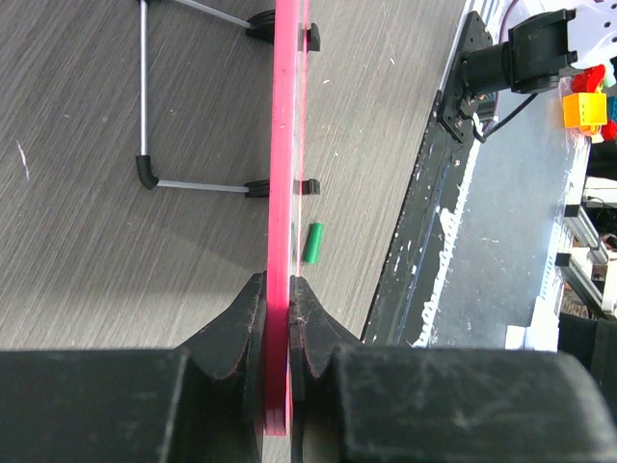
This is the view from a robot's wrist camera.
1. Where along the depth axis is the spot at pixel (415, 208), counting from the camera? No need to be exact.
Somewhere near 55 centimetres.
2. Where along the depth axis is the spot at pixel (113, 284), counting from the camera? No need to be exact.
Somewhere near 30 centimetres.
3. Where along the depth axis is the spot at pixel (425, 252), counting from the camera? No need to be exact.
Somewhere near 57 centimetres.
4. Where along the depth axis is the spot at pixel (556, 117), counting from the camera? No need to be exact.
Somewhere near 89 centimetres.
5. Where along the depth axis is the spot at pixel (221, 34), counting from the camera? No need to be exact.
Somewhere near 36 centimetres.
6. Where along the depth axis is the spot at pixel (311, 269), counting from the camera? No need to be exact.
Somewhere near 43 centimetres.
